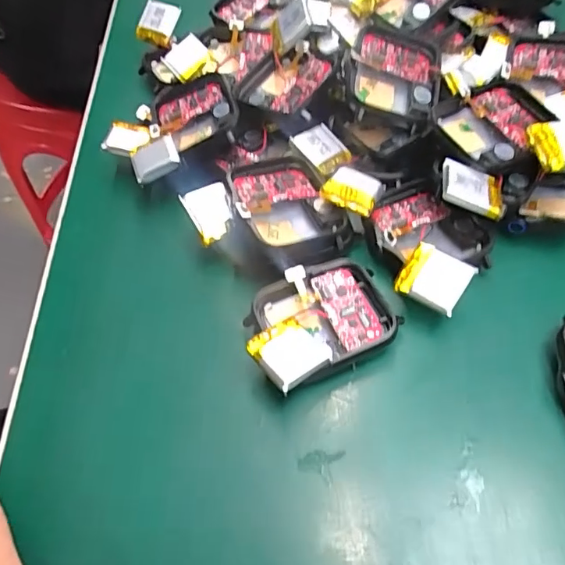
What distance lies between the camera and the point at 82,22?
541 millimetres

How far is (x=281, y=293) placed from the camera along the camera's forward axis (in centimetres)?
17.5

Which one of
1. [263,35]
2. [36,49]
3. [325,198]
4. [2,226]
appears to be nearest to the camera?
[325,198]

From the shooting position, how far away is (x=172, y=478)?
0.493ft

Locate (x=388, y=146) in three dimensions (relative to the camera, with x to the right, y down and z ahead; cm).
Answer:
(4.2, -5.4, 20.1)

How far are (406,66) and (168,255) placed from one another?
126 mm

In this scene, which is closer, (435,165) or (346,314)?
(346,314)

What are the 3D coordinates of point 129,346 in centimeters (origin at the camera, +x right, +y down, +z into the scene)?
(-5.4, 2.3, 17.5)

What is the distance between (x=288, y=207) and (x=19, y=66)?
22.51 inches

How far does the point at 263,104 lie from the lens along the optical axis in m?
0.219

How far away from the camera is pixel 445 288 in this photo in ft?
0.537

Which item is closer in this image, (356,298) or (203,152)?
(356,298)

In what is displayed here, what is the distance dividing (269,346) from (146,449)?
0.051m

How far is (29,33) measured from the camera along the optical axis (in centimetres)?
56.0

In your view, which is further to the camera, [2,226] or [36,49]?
[2,226]

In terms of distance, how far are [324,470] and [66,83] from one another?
0.602 m

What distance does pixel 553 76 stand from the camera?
0.721 feet

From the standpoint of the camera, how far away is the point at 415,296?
16.7 centimetres

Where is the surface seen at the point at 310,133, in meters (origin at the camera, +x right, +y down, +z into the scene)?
(0.011, -0.060, 0.204)

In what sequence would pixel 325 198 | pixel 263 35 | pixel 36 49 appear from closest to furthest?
pixel 325 198, pixel 263 35, pixel 36 49

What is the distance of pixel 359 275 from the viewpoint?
0.176 metres

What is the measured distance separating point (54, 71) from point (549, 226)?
592 mm

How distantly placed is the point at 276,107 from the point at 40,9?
0.449 meters
